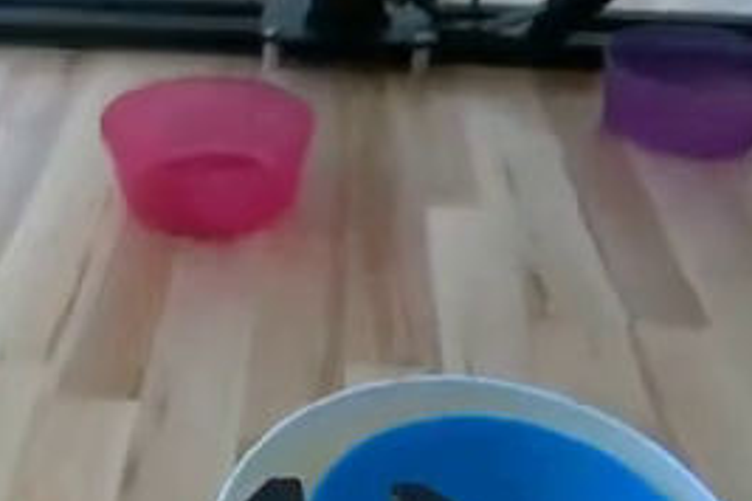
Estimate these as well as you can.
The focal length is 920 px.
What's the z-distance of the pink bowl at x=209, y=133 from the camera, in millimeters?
~554 millimeters
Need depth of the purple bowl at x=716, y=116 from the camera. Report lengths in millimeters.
~581 millimeters
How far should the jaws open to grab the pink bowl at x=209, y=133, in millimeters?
~105 millimeters
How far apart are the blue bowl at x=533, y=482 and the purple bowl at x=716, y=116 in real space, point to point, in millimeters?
~386 millimeters
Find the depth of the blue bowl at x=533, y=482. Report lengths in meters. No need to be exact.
~0.32 meters
